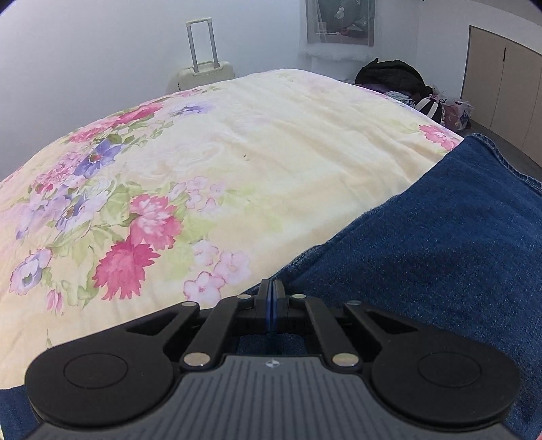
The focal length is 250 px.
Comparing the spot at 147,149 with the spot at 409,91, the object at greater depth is the spot at 409,91.
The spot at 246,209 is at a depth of 8 in.
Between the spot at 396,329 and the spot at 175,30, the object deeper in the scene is the spot at 175,30.
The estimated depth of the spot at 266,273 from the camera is 6 in.
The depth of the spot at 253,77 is 22 in.
